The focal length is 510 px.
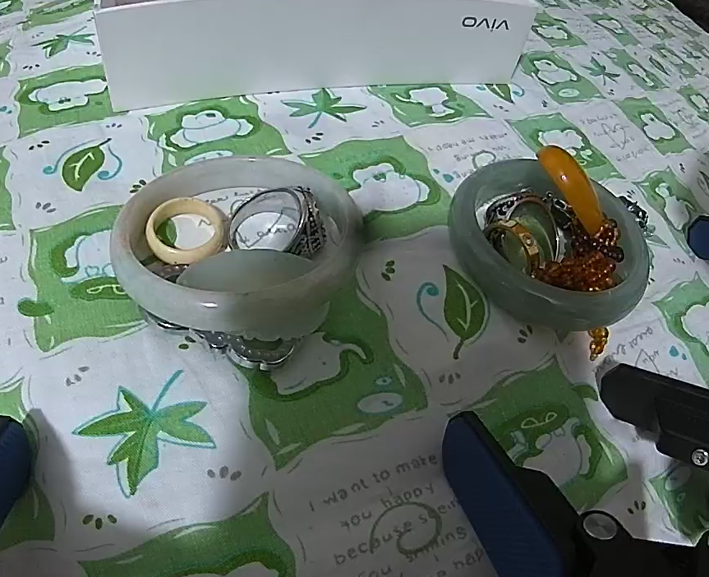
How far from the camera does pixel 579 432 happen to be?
126 mm

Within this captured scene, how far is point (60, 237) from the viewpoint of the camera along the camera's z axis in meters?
0.129

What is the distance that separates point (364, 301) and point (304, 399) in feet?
0.110

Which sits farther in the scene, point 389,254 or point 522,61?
point 522,61

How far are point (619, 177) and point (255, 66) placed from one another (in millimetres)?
162

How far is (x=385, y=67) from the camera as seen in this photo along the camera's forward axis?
0.653ft

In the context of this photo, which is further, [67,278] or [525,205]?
[525,205]

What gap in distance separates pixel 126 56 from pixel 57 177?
51 mm

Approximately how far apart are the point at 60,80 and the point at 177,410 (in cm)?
15.6

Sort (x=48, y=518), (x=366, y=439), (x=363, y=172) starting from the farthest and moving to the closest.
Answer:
1. (x=363, y=172)
2. (x=366, y=439)
3. (x=48, y=518)

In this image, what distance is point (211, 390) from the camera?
0.114 m

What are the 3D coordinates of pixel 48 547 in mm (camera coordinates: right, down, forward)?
(-62, 57, 83)

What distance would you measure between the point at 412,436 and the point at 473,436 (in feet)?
0.063

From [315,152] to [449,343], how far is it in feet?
0.265

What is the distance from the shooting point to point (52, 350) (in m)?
0.110

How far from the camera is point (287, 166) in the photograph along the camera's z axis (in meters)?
0.159

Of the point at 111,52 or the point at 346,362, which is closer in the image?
the point at 346,362

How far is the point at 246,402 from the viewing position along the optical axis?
0.115 m

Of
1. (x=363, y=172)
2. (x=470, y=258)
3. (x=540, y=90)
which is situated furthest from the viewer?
(x=540, y=90)

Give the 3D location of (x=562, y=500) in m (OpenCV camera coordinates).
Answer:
(0.040, 0.038, 0.082)

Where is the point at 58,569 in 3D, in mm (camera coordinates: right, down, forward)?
(-58, 61, 81)

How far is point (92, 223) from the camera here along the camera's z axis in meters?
0.134

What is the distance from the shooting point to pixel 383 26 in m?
0.181
